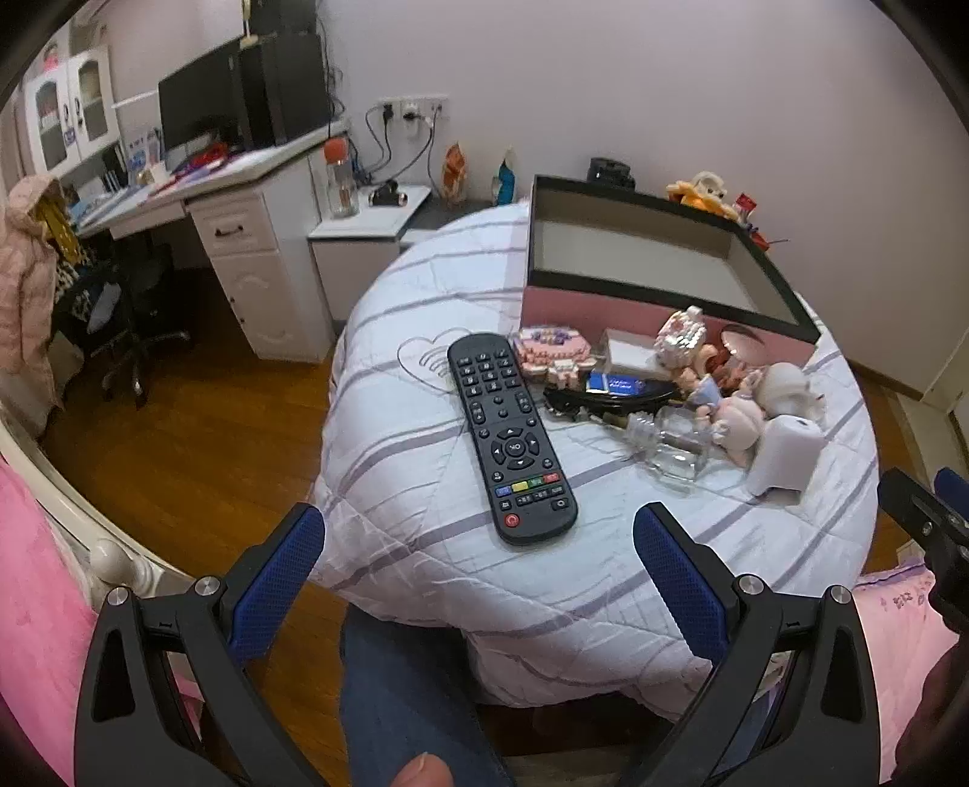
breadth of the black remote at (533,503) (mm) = 42
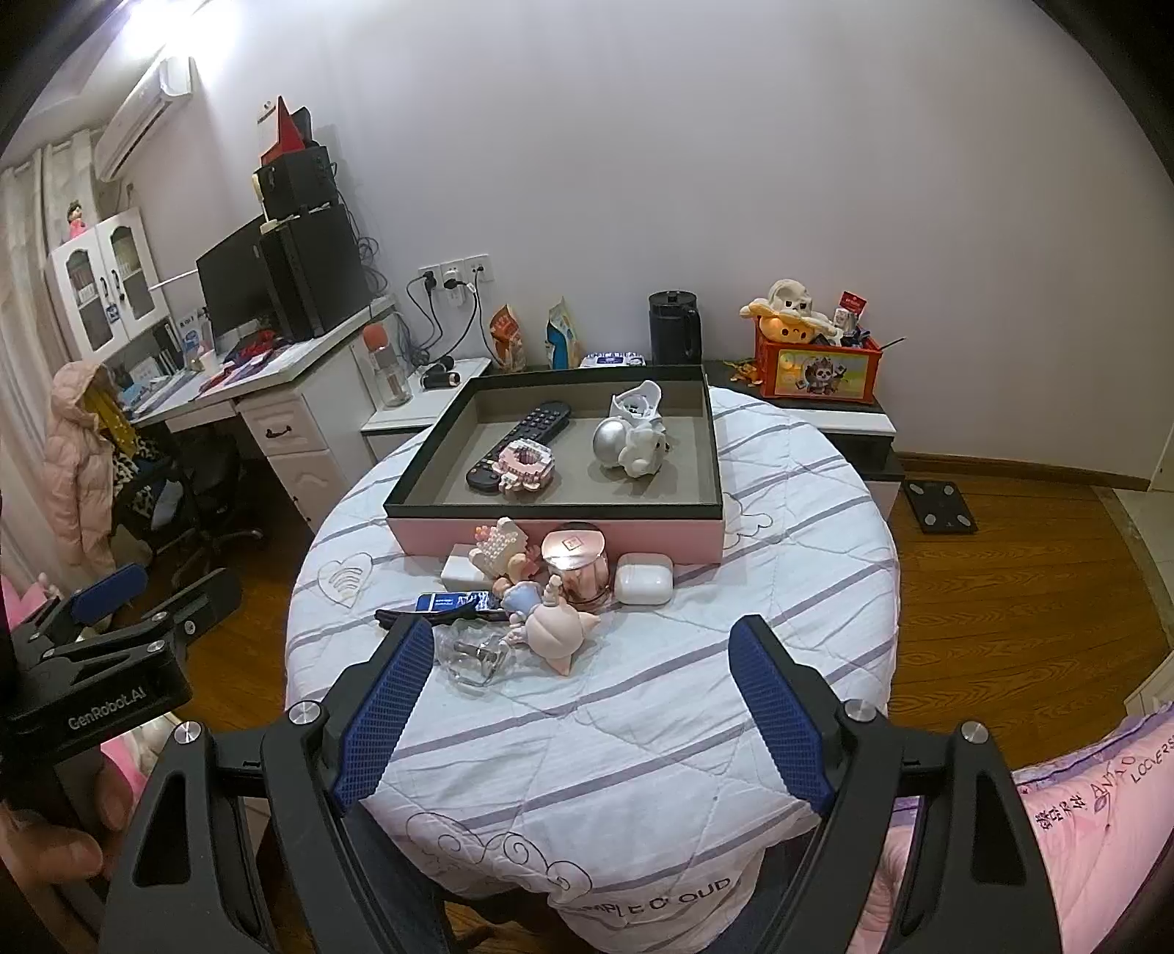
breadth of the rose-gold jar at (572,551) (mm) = 36
